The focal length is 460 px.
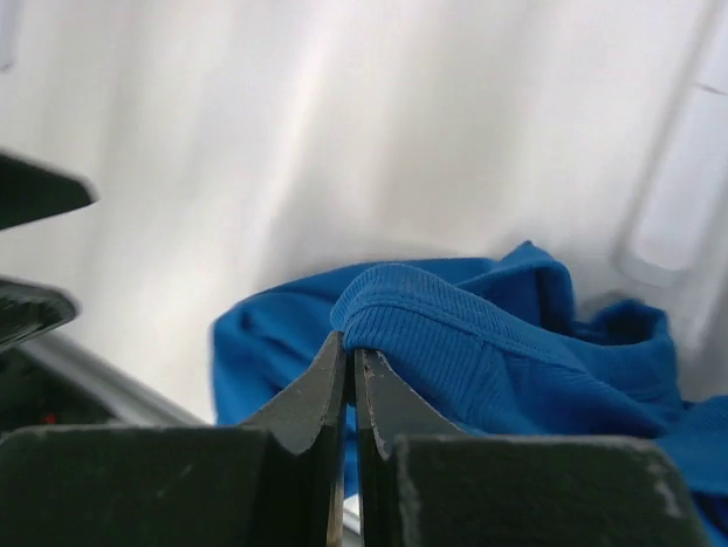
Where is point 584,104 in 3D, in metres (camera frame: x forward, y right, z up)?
(0.261, 0.126, 0.096)

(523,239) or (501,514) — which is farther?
(523,239)

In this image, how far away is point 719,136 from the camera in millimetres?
222

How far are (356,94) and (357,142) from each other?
3.3cm

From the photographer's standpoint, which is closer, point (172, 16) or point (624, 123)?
point (624, 123)

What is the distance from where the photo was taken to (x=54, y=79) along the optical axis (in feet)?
1.47

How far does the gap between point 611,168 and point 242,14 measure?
0.29m

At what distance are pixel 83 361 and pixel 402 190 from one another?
0.35 meters

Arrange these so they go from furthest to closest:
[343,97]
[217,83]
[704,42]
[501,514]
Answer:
[217,83] → [343,97] → [704,42] → [501,514]

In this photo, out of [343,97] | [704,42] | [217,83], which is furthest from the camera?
[217,83]

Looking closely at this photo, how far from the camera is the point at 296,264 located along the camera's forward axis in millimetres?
338

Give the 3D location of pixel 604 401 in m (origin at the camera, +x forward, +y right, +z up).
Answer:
(0.183, 0.097, -0.052)

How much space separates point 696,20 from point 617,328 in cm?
16.5

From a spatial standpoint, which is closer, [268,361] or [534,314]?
[534,314]

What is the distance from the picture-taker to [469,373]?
0.456 ft

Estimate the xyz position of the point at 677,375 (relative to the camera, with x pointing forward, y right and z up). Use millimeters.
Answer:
(243, 168, -55)

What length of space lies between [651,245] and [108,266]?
42.8 cm

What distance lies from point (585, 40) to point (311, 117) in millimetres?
180

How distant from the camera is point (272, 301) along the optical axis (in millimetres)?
289

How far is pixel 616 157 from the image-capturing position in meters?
0.25

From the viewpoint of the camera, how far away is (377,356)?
0.386 ft

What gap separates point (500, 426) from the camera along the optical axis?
0.15 m

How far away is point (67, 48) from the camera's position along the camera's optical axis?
0.44 metres
